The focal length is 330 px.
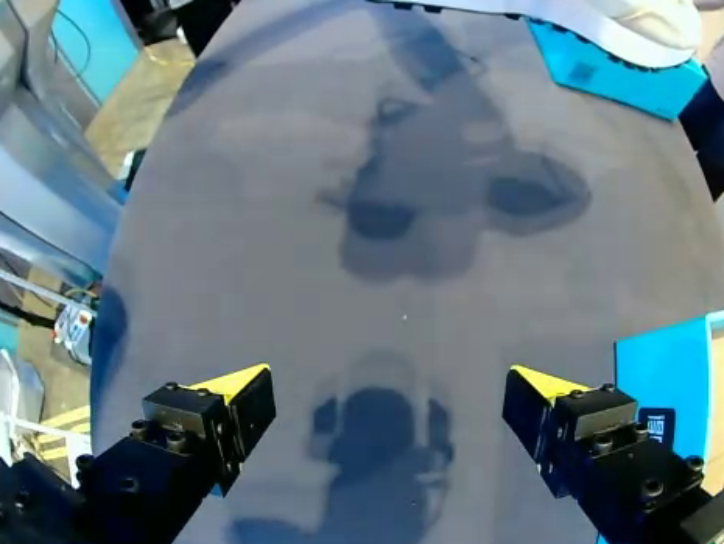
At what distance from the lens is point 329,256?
33.8 cm

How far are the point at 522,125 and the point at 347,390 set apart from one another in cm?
39.5

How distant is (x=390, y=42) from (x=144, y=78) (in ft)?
7.398

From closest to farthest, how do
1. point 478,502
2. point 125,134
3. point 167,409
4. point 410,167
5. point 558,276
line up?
point 167,409
point 478,502
point 558,276
point 410,167
point 125,134

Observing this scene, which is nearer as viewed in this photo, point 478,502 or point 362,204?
point 478,502

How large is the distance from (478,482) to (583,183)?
0.378 meters

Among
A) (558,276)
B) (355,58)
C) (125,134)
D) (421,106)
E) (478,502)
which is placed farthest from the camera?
(125,134)

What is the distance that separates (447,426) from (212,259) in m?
0.303

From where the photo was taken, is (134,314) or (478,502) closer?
(478,502)

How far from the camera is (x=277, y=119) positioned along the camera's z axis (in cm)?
40.1

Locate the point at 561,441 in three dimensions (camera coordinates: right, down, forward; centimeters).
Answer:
(4.9, 4.4, 6.4)

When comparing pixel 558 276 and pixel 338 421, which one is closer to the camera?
pixel 338 421

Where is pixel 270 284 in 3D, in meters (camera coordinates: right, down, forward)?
(-0.096, 0.014, 0.333)

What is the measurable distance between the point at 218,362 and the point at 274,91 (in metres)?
0.375

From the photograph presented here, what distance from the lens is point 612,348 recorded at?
283 mm

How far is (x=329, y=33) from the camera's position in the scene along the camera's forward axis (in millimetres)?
461

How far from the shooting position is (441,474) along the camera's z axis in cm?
26.6

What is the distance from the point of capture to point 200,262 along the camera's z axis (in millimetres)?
346

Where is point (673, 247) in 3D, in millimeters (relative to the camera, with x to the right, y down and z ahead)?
(441, -27, 308)

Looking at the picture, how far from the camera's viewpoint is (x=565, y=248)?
1.053 ft

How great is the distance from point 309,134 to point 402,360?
29.2cm

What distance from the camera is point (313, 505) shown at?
0.866 ft

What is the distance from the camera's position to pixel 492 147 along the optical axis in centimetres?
36.6
